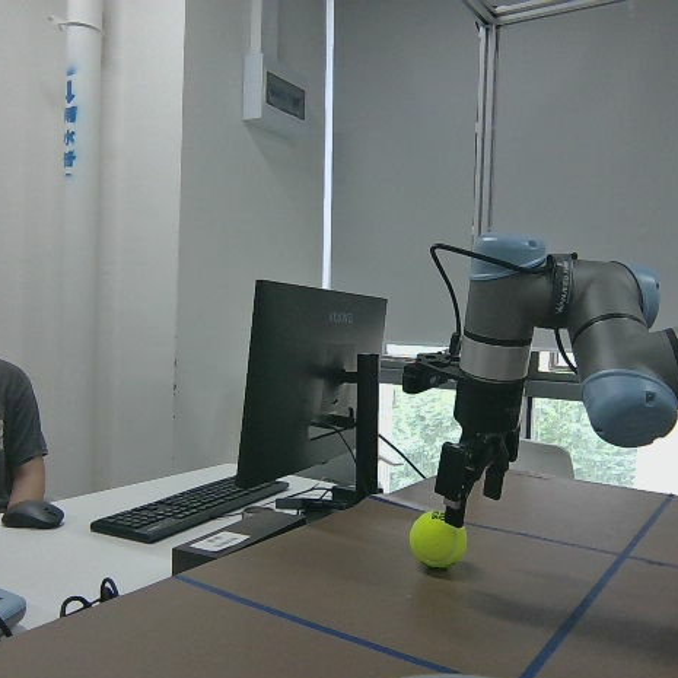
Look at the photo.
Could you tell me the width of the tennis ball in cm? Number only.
6.5

